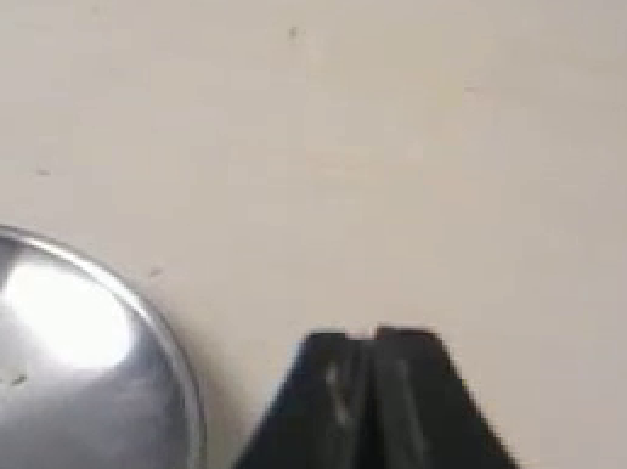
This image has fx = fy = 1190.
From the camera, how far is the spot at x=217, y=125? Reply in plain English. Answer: Approximately 468 millimetres.
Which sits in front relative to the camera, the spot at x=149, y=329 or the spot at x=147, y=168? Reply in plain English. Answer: The spot at x=149, y=329.
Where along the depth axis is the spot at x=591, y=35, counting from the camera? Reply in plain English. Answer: Roughly 541 millimetres from the viewpoint.
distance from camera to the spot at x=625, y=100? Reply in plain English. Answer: Maybe 499 millimetres.
